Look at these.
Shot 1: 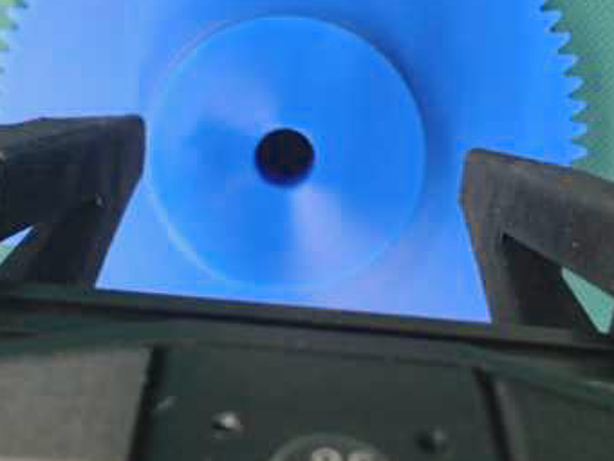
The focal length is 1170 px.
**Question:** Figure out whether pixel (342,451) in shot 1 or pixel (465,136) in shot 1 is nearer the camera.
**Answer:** Pixel (342,451) in shot 1

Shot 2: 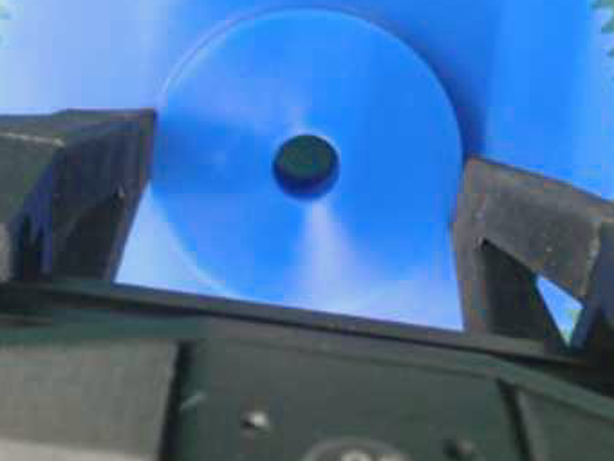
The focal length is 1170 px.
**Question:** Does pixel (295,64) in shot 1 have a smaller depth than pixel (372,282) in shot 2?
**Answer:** No

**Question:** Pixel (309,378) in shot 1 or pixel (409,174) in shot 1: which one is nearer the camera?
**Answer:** Pixel (309,378) in shot 1

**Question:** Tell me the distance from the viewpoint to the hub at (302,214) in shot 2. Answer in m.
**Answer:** Approx. 0.18 meters

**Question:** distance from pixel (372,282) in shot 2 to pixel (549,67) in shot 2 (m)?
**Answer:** Approx. 0.04 meters

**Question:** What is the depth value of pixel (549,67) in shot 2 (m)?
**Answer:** Approx. 0.18 meters

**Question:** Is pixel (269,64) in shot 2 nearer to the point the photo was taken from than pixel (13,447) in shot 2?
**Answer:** No

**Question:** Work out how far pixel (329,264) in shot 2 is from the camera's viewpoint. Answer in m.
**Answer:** Approx. 0.19 meters

